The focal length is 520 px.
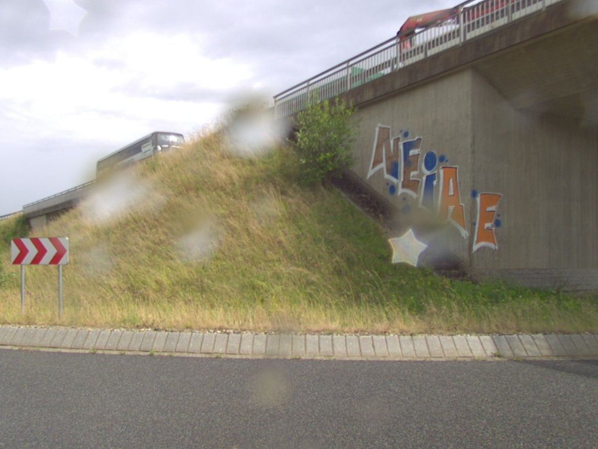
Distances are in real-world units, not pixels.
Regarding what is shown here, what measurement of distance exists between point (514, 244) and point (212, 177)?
28.7ft

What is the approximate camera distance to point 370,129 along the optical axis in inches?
668

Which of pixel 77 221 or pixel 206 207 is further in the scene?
pixel 77 221

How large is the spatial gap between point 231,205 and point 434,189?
5588 mm

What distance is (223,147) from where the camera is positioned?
58.0 ft

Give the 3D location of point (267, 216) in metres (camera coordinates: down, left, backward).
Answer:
(-0.22, 0.86, -14.02)

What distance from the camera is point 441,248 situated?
46.7ft

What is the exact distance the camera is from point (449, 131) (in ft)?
47.9

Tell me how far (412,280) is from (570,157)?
7.63 m

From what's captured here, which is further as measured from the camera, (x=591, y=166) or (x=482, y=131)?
(x=591, y=166)

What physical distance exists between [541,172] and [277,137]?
8028 millimetres

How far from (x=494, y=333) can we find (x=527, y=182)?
8.85 metres

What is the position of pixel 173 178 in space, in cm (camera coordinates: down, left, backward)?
(-153, 427, -1739)

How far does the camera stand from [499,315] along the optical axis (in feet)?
27.8

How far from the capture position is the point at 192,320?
8.28 meters

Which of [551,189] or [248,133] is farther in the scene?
[248,133]

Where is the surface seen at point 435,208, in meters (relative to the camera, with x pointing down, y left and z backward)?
(-0.40, -3.64, -14.80)

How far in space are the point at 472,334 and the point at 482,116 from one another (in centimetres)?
841

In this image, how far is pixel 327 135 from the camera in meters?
15.3

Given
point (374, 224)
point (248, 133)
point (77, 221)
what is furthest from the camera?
point (77, 221)

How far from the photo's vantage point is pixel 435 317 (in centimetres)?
841

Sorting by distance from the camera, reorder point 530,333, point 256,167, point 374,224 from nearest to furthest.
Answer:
point 530,333, point 374,224, point 256,167

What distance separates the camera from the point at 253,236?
519 inches
